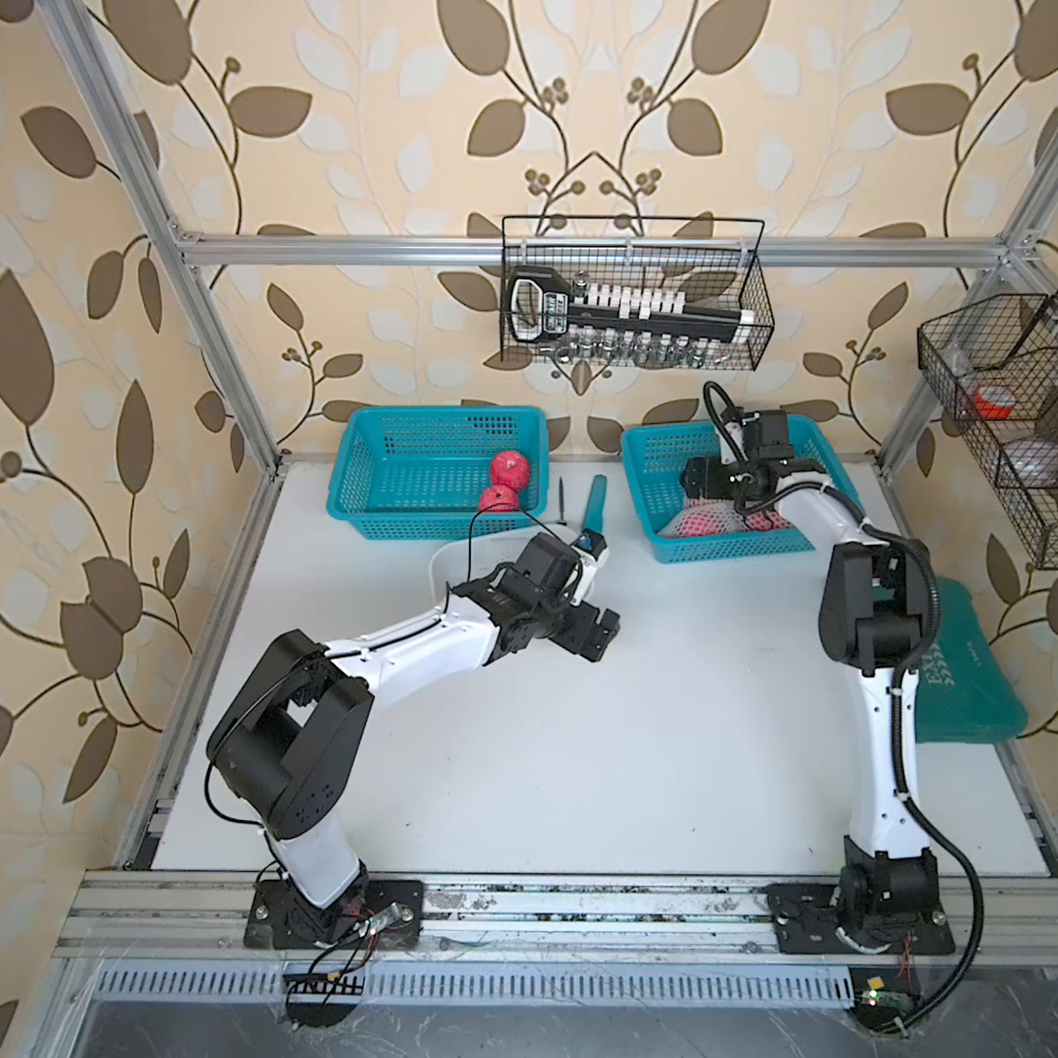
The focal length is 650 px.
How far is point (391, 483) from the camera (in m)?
1.197
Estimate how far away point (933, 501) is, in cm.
115.7
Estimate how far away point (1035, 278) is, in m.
0.872
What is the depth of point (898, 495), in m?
1.226
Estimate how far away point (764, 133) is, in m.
0.833
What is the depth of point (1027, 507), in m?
0.665
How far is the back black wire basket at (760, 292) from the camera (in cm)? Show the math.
True span ≈ 20.4 cm
Endpoints: (756, 368), (764, 217)
Apparent span = √((764 − 756)² + (368 − 217)²) = 151 px
Distance from the camera = focal length × true span / apparent span = 650 × 20.4 / 151 = 87.8 cm
